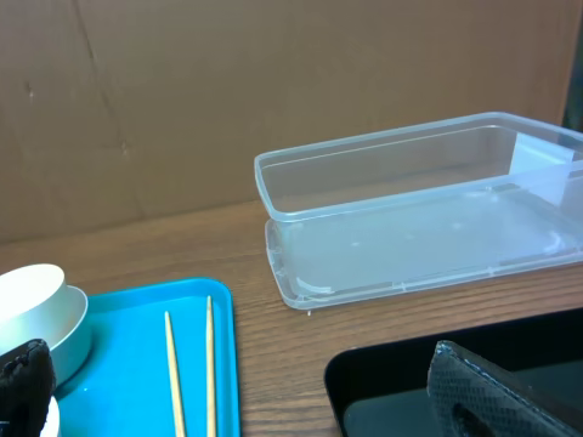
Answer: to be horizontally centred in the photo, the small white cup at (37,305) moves right.
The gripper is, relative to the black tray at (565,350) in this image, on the left.
